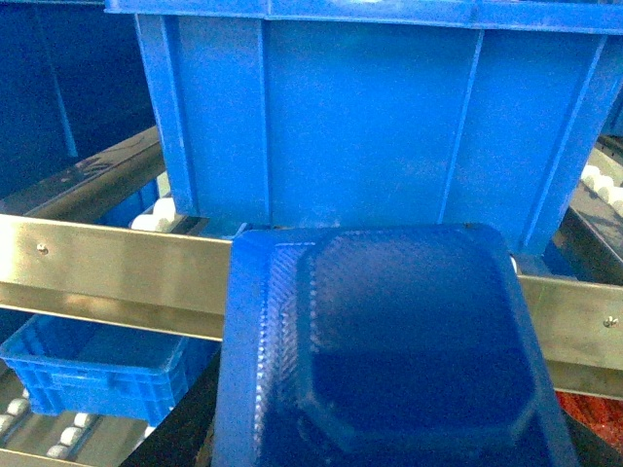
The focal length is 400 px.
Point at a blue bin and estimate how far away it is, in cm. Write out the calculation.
Pixel: (308, 112)
Edge pixels: (159, 126), (602, 126)
Apparent size = 602 - 159 = 443 px
Physical size ~ 30.4 cm
Depth = focal length * physical size / apparent size = 400 * 30.4 / 443 = 27.4 cm
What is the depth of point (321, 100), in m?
0.265
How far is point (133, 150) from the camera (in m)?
0.423
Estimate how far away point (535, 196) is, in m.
0.277
